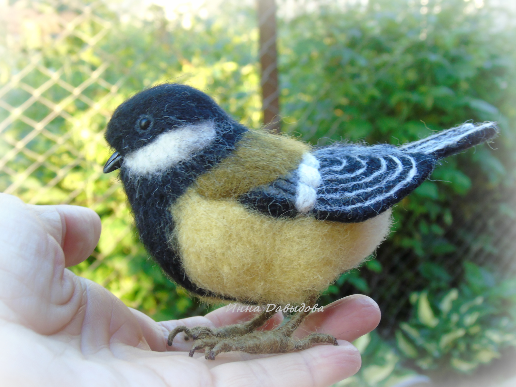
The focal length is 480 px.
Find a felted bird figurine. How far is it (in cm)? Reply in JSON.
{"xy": [258, 205], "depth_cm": 15.4}
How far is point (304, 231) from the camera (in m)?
0.15
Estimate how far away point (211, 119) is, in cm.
16.7
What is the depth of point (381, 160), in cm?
16.9
